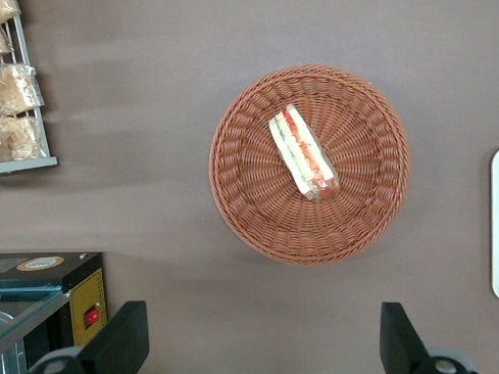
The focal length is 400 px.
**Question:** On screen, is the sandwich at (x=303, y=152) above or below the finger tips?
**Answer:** In the picture, the sandwich at (x=303, y=152) is above the finger tips.

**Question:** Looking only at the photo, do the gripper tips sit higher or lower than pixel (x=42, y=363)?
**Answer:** The gripper tips are higher in the photo.

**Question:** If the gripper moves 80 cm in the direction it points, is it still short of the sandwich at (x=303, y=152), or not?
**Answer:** no

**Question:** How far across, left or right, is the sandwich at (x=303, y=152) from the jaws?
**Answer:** It's 0.9 in to the right.

